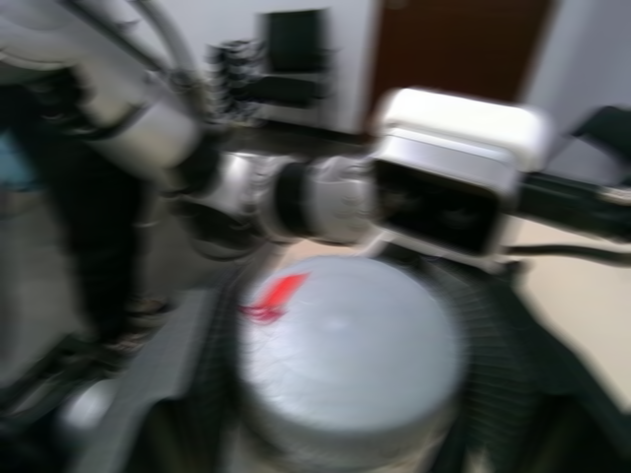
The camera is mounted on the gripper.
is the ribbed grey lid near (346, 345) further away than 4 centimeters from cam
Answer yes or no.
yes

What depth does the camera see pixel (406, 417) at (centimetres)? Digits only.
6.5

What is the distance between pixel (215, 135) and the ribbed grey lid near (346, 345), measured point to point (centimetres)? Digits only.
25.4

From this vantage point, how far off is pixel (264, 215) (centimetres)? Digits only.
28.4

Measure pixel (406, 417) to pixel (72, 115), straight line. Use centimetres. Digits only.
26.2

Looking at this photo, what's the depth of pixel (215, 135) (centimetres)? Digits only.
29.4

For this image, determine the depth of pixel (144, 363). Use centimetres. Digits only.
6.3

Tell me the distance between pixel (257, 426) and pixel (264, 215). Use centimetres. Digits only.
22.2

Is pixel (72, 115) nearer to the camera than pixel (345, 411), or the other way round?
pixel (345, 411)

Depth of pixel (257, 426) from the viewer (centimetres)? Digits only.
6.9

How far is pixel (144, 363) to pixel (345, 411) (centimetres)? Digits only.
3.4

